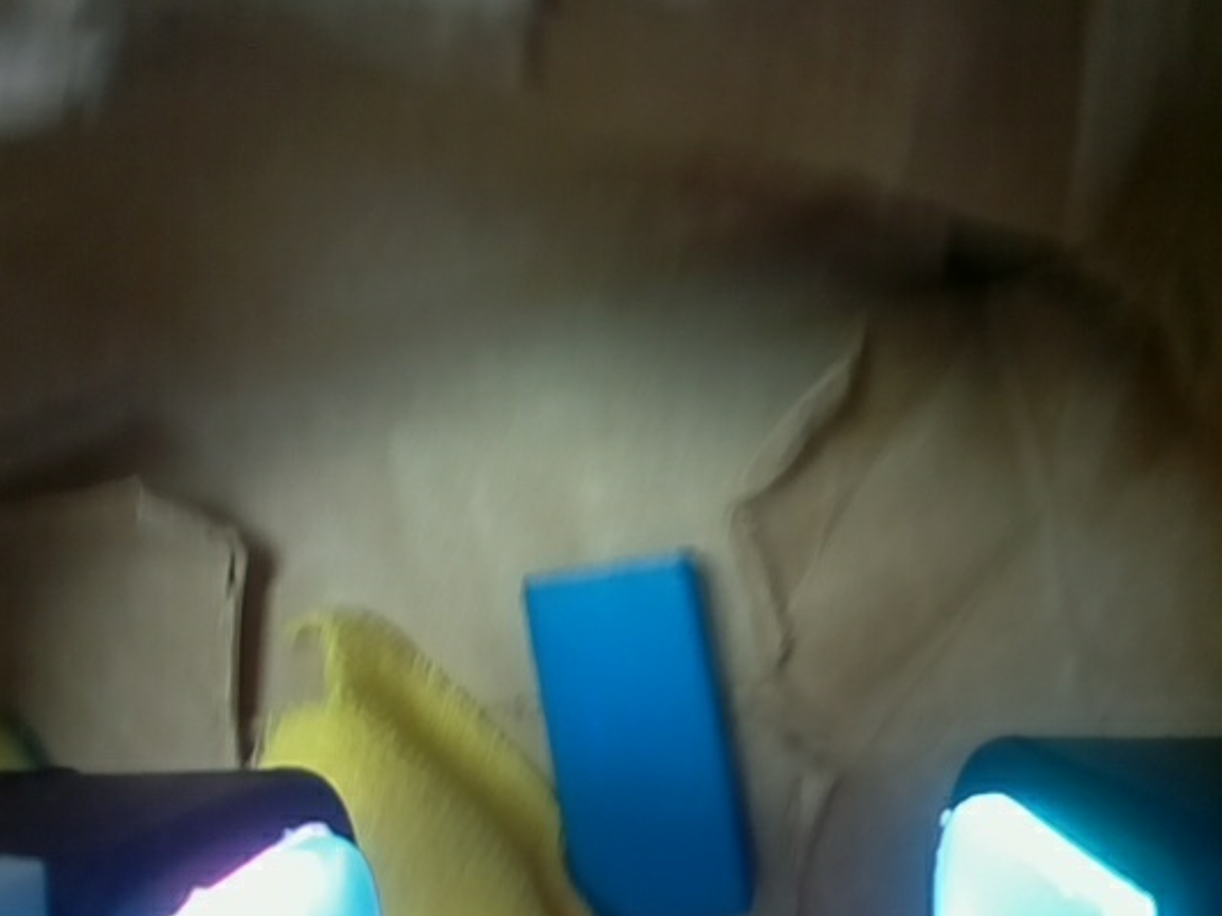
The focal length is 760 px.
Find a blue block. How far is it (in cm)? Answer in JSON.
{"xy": [620, 631], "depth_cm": 12.6}
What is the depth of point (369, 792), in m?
0.118
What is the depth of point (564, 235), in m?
0.133
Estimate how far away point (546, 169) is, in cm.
12.3
